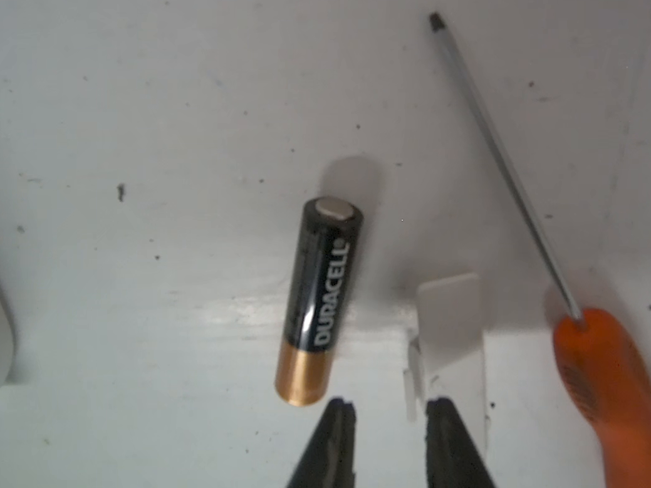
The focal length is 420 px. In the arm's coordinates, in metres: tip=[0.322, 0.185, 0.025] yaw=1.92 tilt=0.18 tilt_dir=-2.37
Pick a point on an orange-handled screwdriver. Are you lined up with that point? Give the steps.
Orange-handled screwdriver: at (622, 393)
Spot straight below the gripper: (390, 348)
Error right in the image: about 0.053 m
Error up in the image: about 0.006 m (measured in the arm's xy plane; from this camera angle, the point appears below the landing spot)
Image right, in the arm's axes = (cos(yaw), sin(yaw)) = (cos(1.92), sin(1.92)) = (-0.342, 0.940)
Image up, in the arm's axes = (-sin(yaw), cos(yaw)) = (-0.940, -0.342)
Move = error right * image right + error up * image up = 0.053 * (-0.342, 0.940) + 0.006 * (-0.940, -0.342) = (-0.024, 0.048) m
Target = tip + move = (0.322, 0.185) + (-0.024, 0.048) = (0.298, 0.233) m
Distance to move = sqrt((-0.024)^2 + 0.048^2) = 0.054 m
Lined up (within 0.02 m)? 0.054 >= 0.02, so no
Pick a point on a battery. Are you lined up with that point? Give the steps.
Battery: at (317, 302)
Spot straight below the gripper: (390, 348)
Error right in the image: about -0.016 m
Error up in the image: about 0.022 m
Image right, in the arm's axes = (cos(yaw), sin(yaw)) = (cos(1.92), sin(1.92)) = (-0.342, 0.940)
Image up, in the arm's axes = (-sin(yaw), cos(yaw)) = (-0.940, -0.342)
Move = error right * image right + error up * image up = -0.016 * (-0.342, 0.940) + 0.022 * (-0.940, -0.342) = (-0.015, -0.023) m
Target = tip + move = (0.322, 0.185) + (-0.015, -0.023) = (0.307, 0.162) m
Distance to move = sqrt((-0.015)^2 + (-0.023)^2) = 0.027 m
Lined up (within 0.02 m)? 0.027 >= 0.02, so no
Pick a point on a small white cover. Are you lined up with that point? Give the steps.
Small white cover: at (454, 336)
Spot straight below the gripper: (390, 348)
Error right in the image: about 0.017 m
Error up in the image: about 0.005 m
Image right, in the arm's axes = (cos(yaw), sin(yaw)) = (cos(1.92), sin(1.92)) = (-0.342, 0.940)
Image up, in the arm's axes = (-sin(yaw), cos(yaw)) = (-0.940, -0.342)
Move = error right * image right + error up * image up = 0.017 * (-0.342, 0.940) + 0.005 * (-0.940, -0.342) = (-0.011, 0.014) m
Target = tip + move = (0.322, 0.185) + (-0.011, 0.014) = (0.311, 0.199) m
Distance to move = sqrt((-0.011)^2 + 0.014^2) = 0.018 m
Lined up (within 0.02 m)? 0.018 < 0.02, so yes
